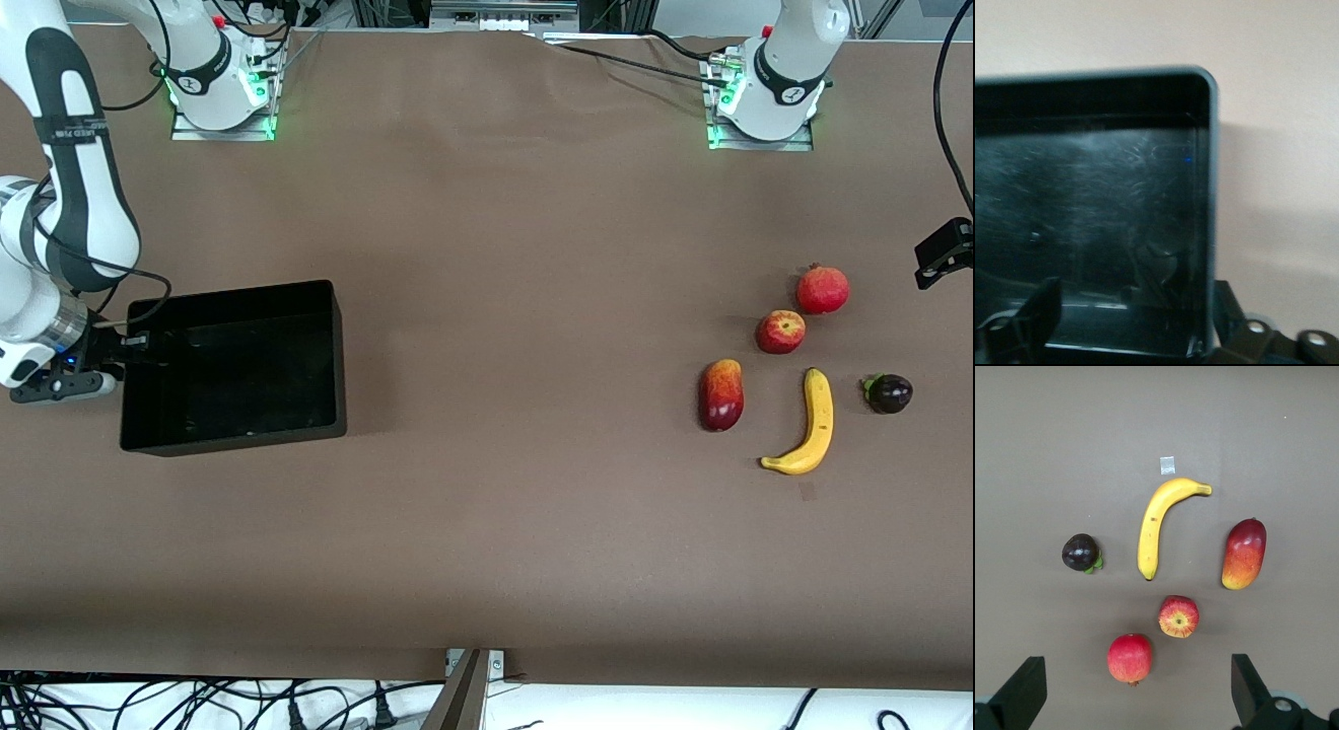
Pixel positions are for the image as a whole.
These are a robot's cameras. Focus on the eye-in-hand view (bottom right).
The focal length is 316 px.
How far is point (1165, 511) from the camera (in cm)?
52.3
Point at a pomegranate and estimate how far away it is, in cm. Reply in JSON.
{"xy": [1129, 658], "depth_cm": 50.7}
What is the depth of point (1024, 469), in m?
0.56
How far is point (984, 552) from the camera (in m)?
0.57
